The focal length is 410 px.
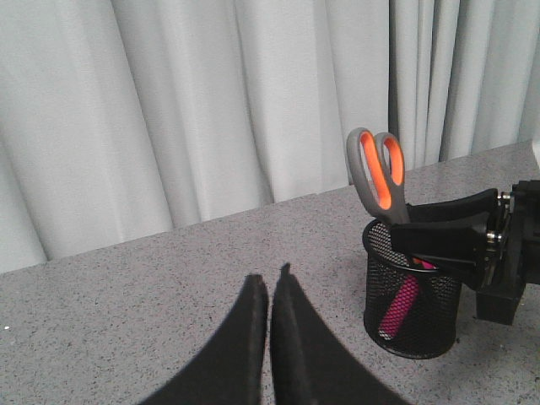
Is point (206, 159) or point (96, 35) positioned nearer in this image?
point (96, 35)

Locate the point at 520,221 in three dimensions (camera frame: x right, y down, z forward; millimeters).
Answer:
(158, 22, 265)

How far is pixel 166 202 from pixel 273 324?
0.49 metres

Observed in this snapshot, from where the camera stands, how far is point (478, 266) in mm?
275

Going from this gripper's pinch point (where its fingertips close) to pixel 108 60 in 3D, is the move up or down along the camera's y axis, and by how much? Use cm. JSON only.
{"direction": "up", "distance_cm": 16.8}

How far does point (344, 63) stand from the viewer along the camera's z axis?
622mm

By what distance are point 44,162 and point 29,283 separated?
14.3 centimetres

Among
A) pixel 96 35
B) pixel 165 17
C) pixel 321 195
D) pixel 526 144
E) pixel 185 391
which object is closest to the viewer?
pixel 185 391

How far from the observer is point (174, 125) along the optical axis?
0.54m

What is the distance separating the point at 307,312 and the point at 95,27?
1.419 feet

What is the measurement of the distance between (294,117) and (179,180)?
18.3cm

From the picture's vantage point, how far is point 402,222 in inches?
12.85

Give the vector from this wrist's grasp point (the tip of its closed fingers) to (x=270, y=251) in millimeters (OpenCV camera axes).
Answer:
(0, 48, 401)

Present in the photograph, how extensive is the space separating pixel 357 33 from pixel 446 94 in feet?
0.69

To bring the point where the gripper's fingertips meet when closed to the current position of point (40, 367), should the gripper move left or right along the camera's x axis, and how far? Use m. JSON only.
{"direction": "left", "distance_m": 0.206}

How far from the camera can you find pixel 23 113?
48.4cm

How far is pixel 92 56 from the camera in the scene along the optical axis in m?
0.44

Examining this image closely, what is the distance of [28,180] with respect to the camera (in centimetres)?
51.1

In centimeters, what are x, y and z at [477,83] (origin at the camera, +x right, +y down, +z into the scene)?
(34.7, -17.0, 70.2)

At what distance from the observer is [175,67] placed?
0.49 metres

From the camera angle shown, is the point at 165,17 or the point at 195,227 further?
the point at 195,227

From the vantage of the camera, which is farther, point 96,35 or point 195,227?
point 195,227

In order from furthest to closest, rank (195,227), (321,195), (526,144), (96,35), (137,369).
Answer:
(526,144) > (321,195) > (195,227) > (96,35) > (137,369)

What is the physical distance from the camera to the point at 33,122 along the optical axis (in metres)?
0.49

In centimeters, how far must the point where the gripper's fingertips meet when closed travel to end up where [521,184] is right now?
25.8

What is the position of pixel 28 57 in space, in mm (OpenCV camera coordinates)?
(-265, -140, 459)

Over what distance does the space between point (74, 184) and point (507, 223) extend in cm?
47.6
